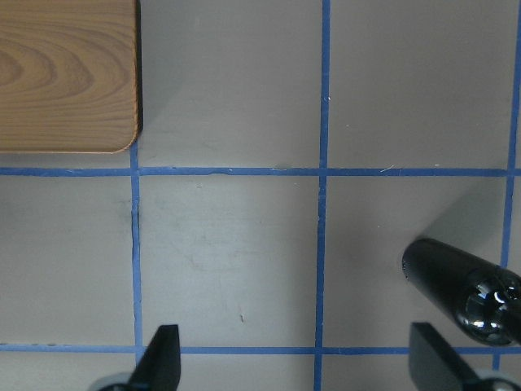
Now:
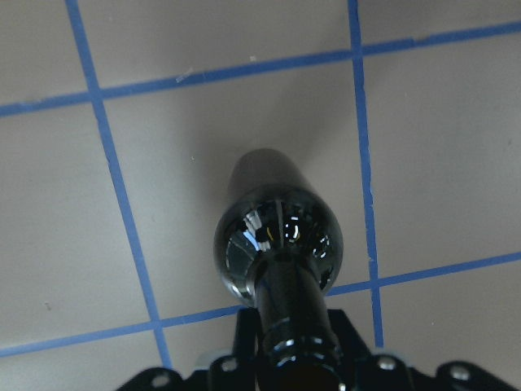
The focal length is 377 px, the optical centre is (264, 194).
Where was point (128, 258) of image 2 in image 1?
[312, 293]
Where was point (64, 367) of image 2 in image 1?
[238, 373]
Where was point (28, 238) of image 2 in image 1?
[245, 263]
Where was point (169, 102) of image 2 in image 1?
[372, 185]
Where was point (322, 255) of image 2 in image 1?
out of view
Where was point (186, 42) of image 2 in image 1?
[393, 148]
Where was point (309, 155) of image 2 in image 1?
[464, 239]
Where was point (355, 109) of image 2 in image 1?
[503, 212]
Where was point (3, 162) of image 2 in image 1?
[247, 206]
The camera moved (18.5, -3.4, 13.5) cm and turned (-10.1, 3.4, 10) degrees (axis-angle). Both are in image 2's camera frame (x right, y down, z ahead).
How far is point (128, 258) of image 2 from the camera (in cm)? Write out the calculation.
Same point in image 1: (312, 293)
Lens distortion: small
With the camera's turn undone = (312, 293) rotated by (10.1, -3.4, -10) degrees = (299, 217)
Shift in x = 299 - 128 = 171 px
Pixels from centre = 299 - 264 = 35 px
Depth = (focal length * move right - pixels from centre * move ahead) / shift = (377 * 18.5 - 35 * 13.5) / 171 = (6974.5 - 472.5) / 171 = 6502 / 171 = 38.0 cm
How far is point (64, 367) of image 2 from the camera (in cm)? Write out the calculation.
Same point in image 1: (238, 373)
Lens distortion: small
With the camera's turn undone = (238, 373) rotated by (10.1, -3.4, -10) degrees = (242, 301)
Shift in x = 242 - 64 = 178 px
Pixels from centre = 242 - 264 = -22 px
Depth = (focal length * move right - pixels from centre * move ahead) / shift = (377 * 18.5 - (-22) * 13.5) / 178 = (6974.5 - (-297)) / 178 = 7271.5 / 178 = 40.9 cm
